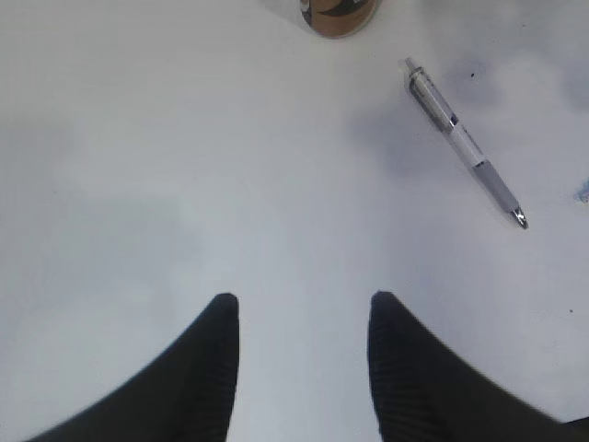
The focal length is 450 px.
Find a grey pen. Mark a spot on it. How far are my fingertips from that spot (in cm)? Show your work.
Where the fingertips would meet: at (303, 325), depth: about 12.0 cm
Grey pen: at (465, 142), depth: about 32.6 cm
Forward = object depth - fingertip depth = 32.6 - 12.0 = 20.6 cm
Right of the fingertips: about 12.0 cm
Down from the fingertips: about -7.7 cm
Total distance = sqrt(forward^2 + right^2 + down^2) = sqrt(20.6^2 + 12.0^2 + (-7.7)^2) = 25.1 cm
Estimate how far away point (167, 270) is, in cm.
33.9
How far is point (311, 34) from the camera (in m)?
0.353
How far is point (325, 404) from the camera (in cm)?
32.0
